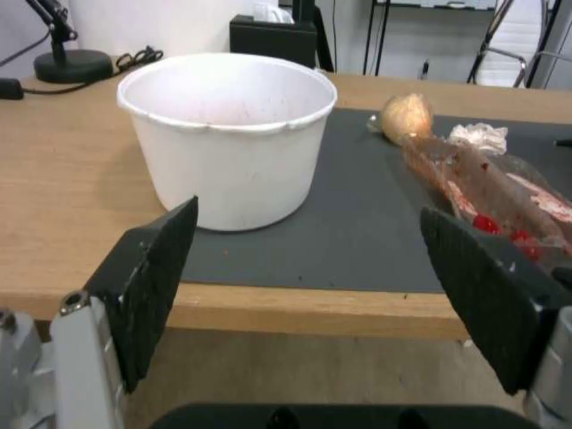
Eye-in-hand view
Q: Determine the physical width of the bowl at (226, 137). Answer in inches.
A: 7.2 in
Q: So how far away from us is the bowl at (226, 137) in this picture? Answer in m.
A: 0.241 m
